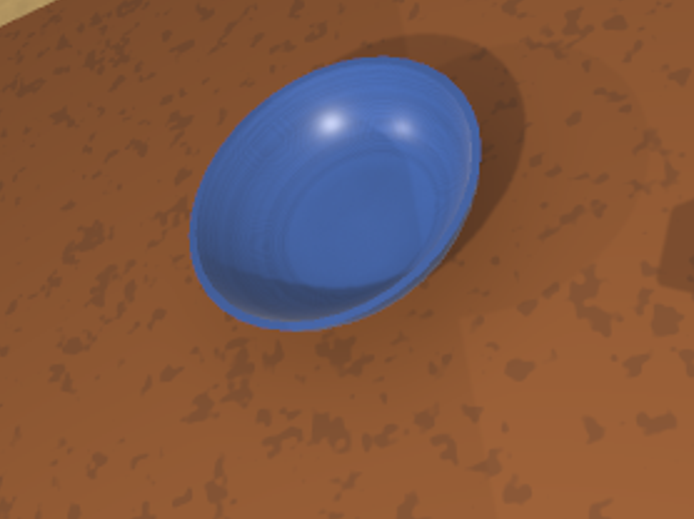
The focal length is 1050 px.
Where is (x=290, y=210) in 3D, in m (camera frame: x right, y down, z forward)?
(-0.021, -0.018, 0.387)

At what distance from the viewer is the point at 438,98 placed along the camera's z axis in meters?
0.36

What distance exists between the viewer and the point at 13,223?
46.4 centimetres

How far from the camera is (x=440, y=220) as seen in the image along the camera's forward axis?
35.2 centimetres

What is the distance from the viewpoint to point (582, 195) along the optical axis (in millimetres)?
340

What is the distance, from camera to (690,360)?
29.7 centimetres

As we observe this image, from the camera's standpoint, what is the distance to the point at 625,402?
0.30 m

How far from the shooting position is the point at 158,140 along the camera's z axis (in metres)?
0.45

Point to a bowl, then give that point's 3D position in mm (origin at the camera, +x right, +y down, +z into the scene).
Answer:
[335,195], at (-4, -24, 382)

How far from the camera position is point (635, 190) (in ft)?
1.09

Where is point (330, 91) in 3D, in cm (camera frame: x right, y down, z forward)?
(-0.6, -6.2, 38.4)
